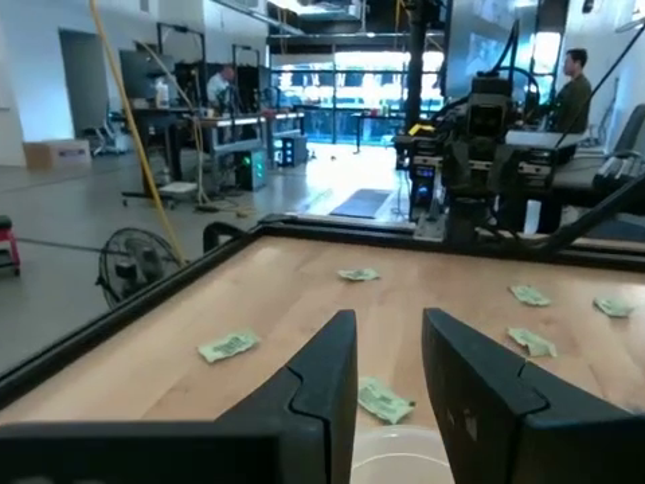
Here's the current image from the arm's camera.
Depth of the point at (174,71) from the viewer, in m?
4.83 m
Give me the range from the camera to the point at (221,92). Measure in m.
5.10 m
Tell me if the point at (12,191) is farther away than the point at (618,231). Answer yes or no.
yes
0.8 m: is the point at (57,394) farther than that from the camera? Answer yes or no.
no
